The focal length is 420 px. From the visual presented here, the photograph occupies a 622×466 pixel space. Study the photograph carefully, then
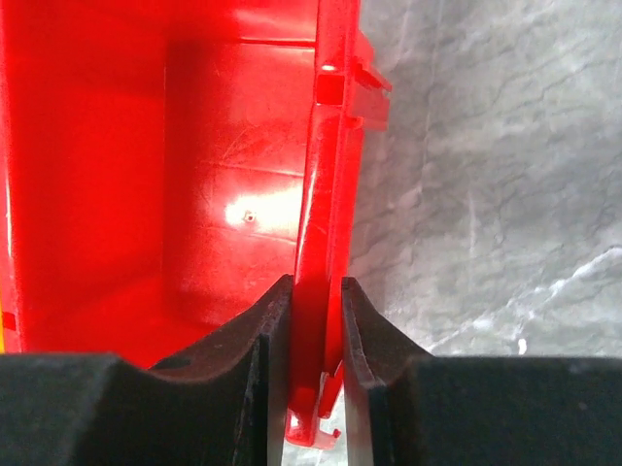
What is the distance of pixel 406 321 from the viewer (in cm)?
20.0

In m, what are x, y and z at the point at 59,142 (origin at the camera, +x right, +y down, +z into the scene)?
(-0.091, -0.033, 0.157)

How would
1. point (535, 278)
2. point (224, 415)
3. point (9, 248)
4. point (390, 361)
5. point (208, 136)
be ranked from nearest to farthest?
point (224, 415), point (390, 361), point (9, 248), point (535, 278), point (208, 136)

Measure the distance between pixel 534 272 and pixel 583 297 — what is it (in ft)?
0.073

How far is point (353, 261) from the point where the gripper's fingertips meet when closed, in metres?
0.055

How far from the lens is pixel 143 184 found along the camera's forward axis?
0.198 meters

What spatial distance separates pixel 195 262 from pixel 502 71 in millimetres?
163

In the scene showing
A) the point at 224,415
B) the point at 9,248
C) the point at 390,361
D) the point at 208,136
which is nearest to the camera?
the point at 224,415

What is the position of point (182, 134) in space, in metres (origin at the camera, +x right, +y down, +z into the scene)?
(-0.060, -0.046, 0.201)

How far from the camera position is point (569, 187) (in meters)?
0.162

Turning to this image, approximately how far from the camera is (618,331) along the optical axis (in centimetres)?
16.9

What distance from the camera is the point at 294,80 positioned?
0.180 m

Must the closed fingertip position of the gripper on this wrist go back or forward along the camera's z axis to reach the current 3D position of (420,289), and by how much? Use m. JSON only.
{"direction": "forward", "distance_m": 0.044}

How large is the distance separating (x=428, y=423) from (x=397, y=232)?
164 mm

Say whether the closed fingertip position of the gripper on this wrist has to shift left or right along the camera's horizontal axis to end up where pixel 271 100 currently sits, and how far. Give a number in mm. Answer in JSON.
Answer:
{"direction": "left", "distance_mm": 20}

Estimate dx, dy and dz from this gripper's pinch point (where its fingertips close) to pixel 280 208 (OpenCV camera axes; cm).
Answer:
(-1.6, -2.9, 4.5)

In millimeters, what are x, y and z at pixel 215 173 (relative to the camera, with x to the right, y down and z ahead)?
(-45, -28, 201)

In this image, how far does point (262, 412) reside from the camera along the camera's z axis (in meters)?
0.079

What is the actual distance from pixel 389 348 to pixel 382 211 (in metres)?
0.115

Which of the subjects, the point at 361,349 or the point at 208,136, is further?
the point at 208,136

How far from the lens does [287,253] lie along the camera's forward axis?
7.87 inches

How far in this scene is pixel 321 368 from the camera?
128 mm

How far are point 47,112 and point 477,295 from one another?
184 millimetres

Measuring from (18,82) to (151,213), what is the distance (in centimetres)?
7.9

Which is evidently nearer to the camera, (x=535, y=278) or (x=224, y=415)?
(x=224, y=415)

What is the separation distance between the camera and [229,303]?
8.47 inches

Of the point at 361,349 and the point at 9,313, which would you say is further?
the point at 9,313
